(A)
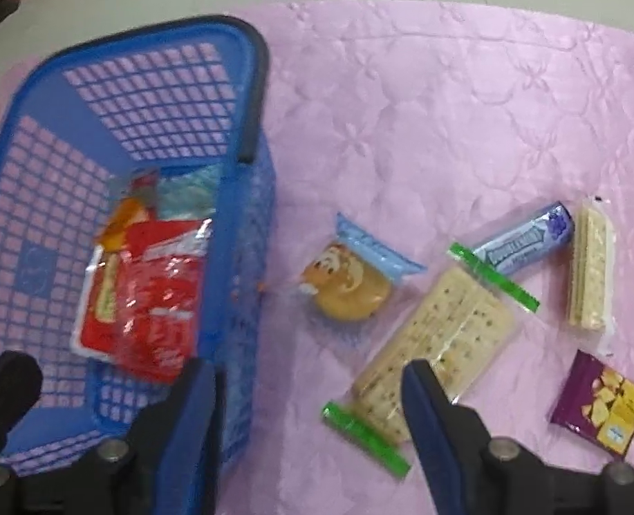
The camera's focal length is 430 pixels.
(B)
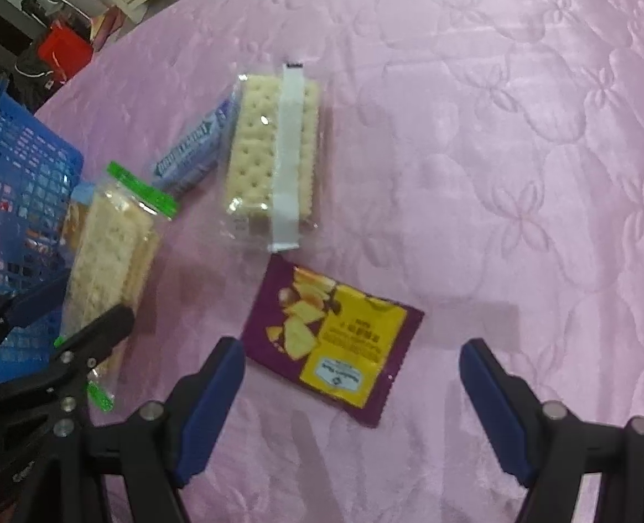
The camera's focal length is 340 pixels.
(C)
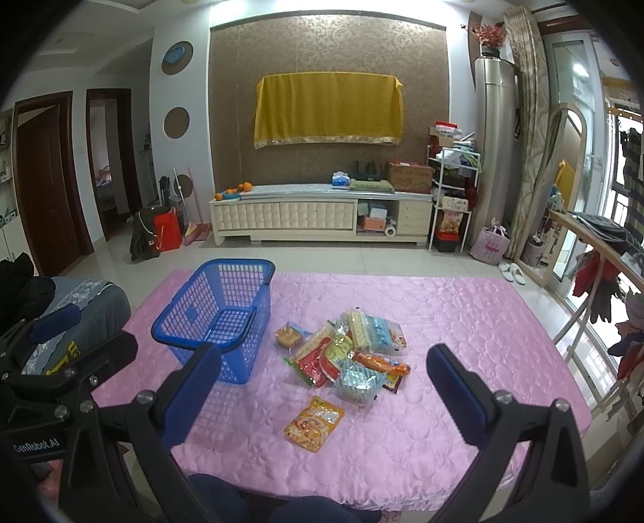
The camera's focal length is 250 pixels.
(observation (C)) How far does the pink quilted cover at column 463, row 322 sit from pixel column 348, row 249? 133.0 centimetres.
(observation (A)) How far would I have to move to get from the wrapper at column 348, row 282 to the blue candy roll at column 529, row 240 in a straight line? 11.9 centimetres.
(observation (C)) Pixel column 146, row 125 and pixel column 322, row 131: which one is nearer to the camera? Pixel column 322, row 131.
